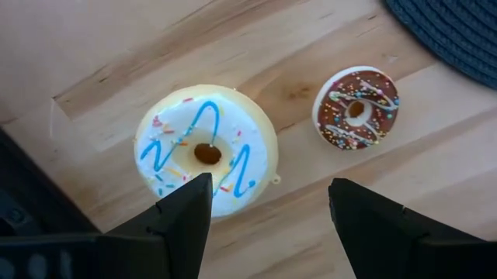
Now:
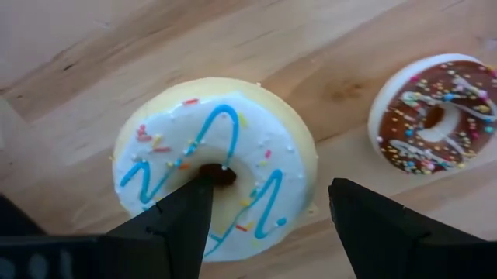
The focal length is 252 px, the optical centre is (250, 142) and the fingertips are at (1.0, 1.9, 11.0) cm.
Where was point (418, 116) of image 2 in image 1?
[341, 108]
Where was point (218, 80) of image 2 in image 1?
[206, 86]
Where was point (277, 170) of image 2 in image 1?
[246, 145]
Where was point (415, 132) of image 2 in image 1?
[341, 119]
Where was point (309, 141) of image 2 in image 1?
[268, 125]
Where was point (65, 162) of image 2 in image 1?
[97, 149]
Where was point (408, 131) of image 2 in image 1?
[335, 118]
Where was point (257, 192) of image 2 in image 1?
[234, 161]
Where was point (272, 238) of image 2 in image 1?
[246, 196]
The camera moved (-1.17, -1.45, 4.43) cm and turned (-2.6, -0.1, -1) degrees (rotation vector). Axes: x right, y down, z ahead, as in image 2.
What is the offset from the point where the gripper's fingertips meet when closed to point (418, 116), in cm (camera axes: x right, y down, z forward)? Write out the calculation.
Same point in image 1: (341, 108)
Lens distortion: small
With the camera's turn undone = (341, 108) rotated by (2.6, 0.1, 1) degrees = (343, 98)
Disparity in x = 343 - 418 = -75 px
Pixels from centre = 343 - 250 = 93 px
Depth = (focal length * move right - pixels from centre * move ahead) / disparity = (252 * (-1.17) - 93 * 4.43) / (-75) = (-294.84 - 411.99) / (-75) = -706.83 / (-75) = 9.4 cm
Right of the camera = (x - centre x) * depth / focal length = (418 - 250) * 9.4 / 252 = 6.3 cm
Down from the camera = (y - centre y) * depth / focal length = (116 - 142) * 9.4 / 252 = -1.0 cm
From the fingertips = (right, down, depth) - fingertips = (6.3, -1.0, 9.4) - (1.0, 1.9, 11.0) = (5.3, -2.9, -1.6) cm
Between the fingers? no
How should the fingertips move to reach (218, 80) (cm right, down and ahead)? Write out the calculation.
Same point in image 1: (206, 86)
Lens distortion: small
With the camera's turn undone = (206, 86) rotated by (2.6, 0.1, 1) degrees = (207, 73)
Disparity in x = 207 - 218 = -11 px
Pixels from centre = 207 - 250 = -43 px
Depth = (focal length * move right - pixels from centre * move ahead) / disparity = (252 * (-1.17) - (-43) * 4.43) / (-11) = (-294.84 - (-190.49)) / (-11) = -104.35 / (-11) = 9.5 cm
Right of the camera = (x - centre x) * depth / focal length = (218 - 250) * 9.5 / 252 = -1.2 cm
Down from the camera = (y - centre y) * depth / focal length = (80 - 142) * 9.5 / 252 = -2.3 cm
From the fingertips = (right, down, depth) - fingertips = (-1.2, -2.3, 9.5) - (1.0, 1.9, 11.0) = (-2.2, -4.2, -1.5) cm
Between the fingers? no
